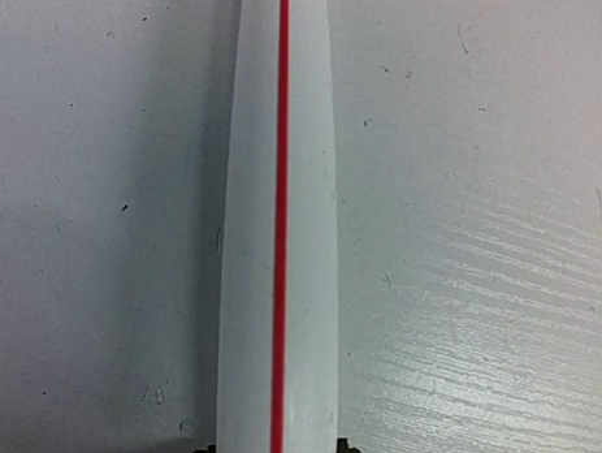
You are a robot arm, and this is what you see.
please estimate depth for the red-striped pipe at (x=278, y=198)
Measure in centimeters. Return JSON.
Answer:
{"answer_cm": 10.9}
Estimate the camera's range to the spot at pixel (x=535, y=94). Measure in centimeters. Return JSON.
Answer:
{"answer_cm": 13.2}
does the camera sit more than 5 centimeters from the spot at pixel (x=447, y=324)
Return JSON.
Answer:
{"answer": true}
